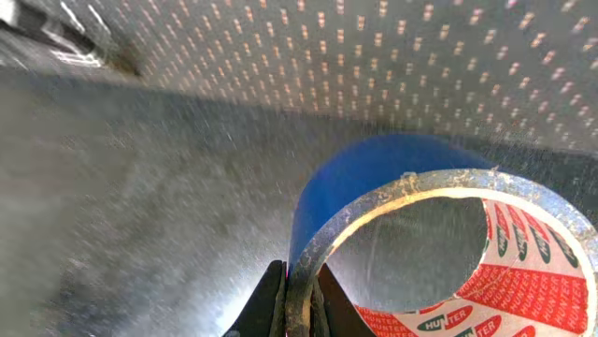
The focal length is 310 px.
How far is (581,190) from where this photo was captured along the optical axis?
10.29 inches

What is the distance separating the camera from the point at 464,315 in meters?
0.117

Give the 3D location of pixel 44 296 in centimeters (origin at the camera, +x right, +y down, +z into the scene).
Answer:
(-27.1, 13.3, 32.5)

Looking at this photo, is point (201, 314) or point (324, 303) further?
point (201, 314)

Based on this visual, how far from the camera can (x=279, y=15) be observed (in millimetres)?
205

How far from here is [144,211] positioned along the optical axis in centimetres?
33.0

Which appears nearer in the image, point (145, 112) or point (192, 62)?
point (192, 62)

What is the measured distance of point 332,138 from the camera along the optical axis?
1.027 feet

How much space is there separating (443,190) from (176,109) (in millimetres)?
343

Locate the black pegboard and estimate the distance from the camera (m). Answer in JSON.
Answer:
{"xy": [392, 56], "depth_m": 0.215}

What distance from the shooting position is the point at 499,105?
23.5 cm

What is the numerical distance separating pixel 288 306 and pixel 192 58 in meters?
0.262

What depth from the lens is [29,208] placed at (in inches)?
14.11

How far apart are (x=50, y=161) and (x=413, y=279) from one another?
0.429m

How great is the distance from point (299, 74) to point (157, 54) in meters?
0.140

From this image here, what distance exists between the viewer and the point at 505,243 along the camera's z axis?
112 millimetres

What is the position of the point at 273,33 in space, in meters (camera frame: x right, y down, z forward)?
(-0.018, -0.101, 0.224)

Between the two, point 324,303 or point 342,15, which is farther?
point 342,15

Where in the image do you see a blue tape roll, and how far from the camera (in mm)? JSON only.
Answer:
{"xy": [373, 184], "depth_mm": 69}
